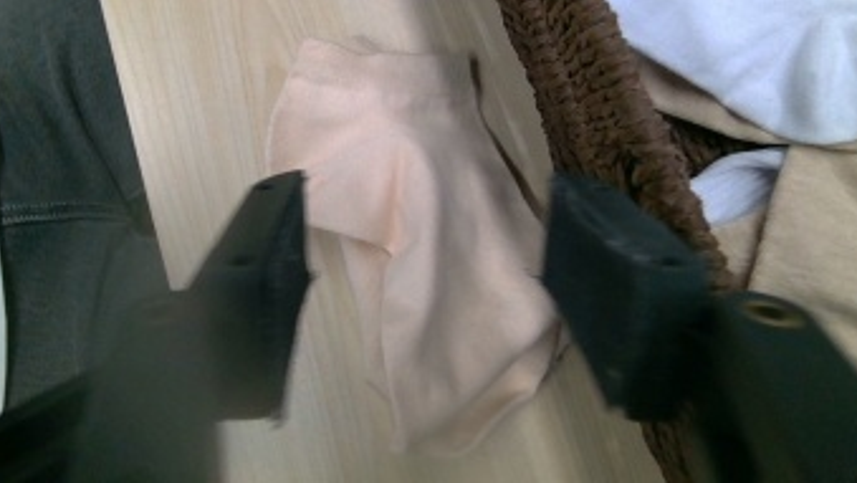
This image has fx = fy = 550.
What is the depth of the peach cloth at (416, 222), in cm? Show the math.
Physical size ≈ 15.0 cm
Endpoints: (338, 47), (502, 416)
Apparent size = sqrt((502 - 338)^2 + (416 - 47)^2) = 404 px
Depth = focal length * physical size / apparent size = 550 * 15.0 / 404 = 20.4 cm
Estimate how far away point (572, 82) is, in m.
0.136
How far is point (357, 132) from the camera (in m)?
0.206
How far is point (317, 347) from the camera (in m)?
0.223
